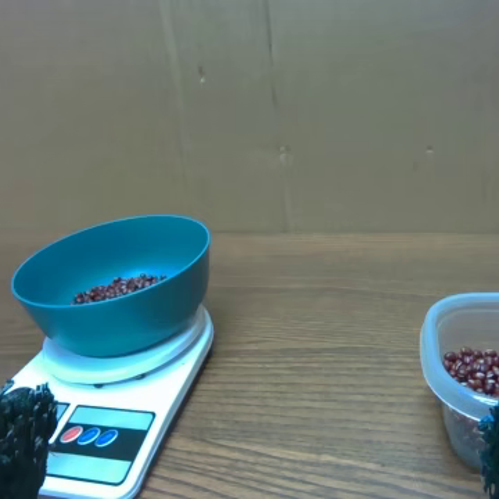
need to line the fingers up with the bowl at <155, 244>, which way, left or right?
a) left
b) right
a
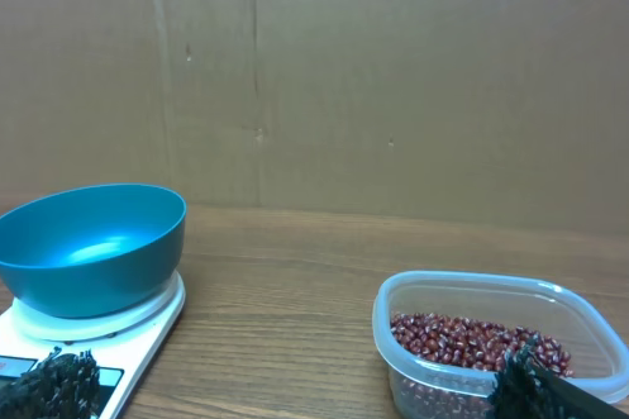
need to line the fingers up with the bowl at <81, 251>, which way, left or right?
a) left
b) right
a
